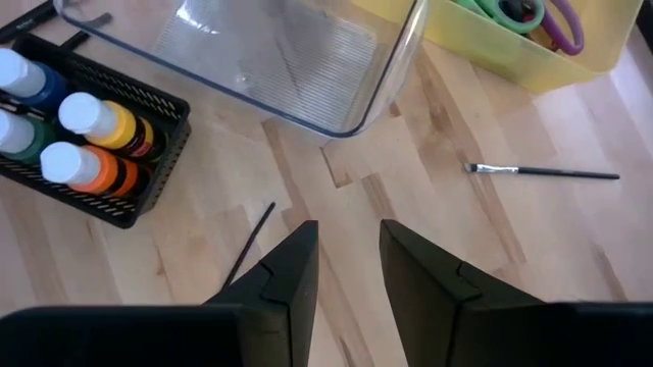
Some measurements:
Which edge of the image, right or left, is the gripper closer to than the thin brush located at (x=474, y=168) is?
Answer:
Left.
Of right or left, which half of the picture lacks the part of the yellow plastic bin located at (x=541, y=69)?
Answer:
Left.
